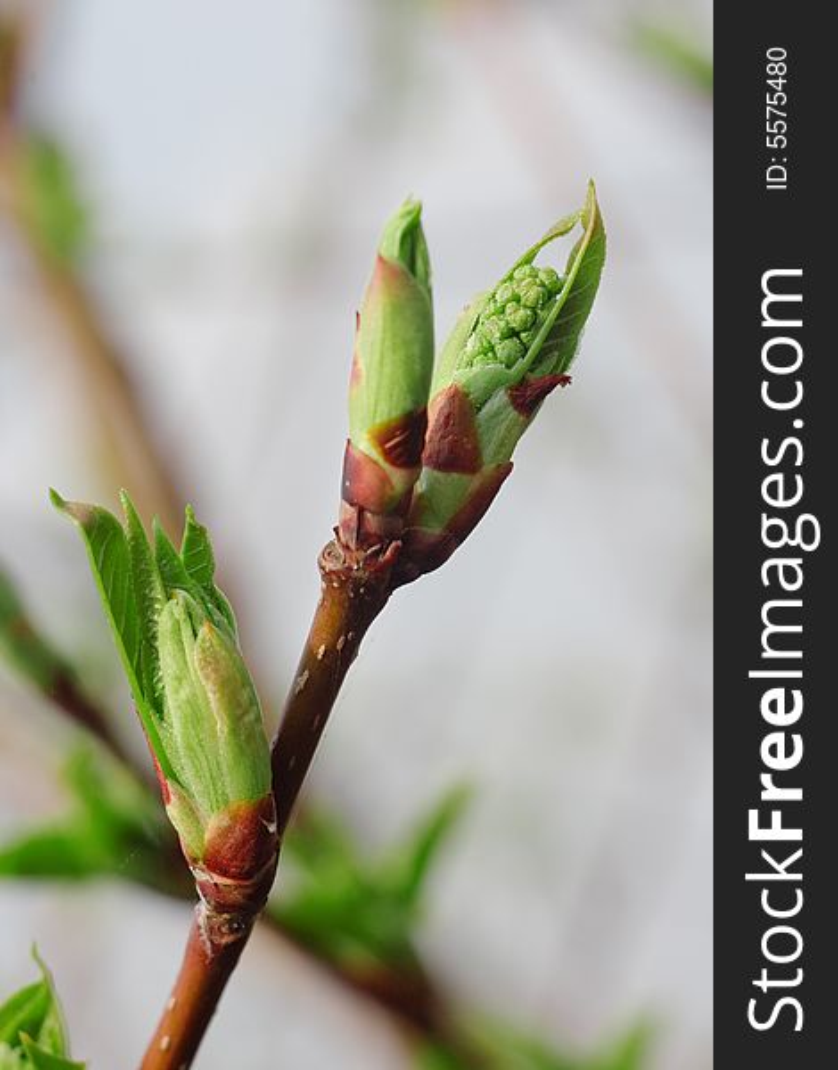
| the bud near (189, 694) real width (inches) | 0.2 |
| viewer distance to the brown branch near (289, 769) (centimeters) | 10.8 |
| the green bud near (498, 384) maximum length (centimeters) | 2.2 |
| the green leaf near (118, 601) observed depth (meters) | 0.108 |
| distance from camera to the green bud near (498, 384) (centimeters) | 10.7 |
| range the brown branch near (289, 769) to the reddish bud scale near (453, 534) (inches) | 0.6 |
